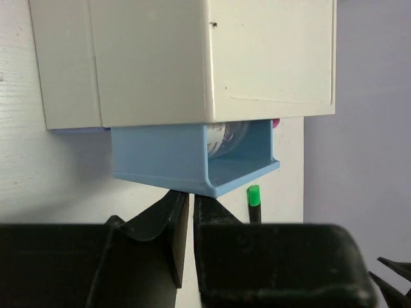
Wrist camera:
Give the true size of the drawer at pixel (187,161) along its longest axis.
4.0 inches
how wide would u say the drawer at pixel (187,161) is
1.2 inches
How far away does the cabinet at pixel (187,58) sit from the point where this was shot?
3.9 inches
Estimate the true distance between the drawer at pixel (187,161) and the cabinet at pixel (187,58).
1.7 inches
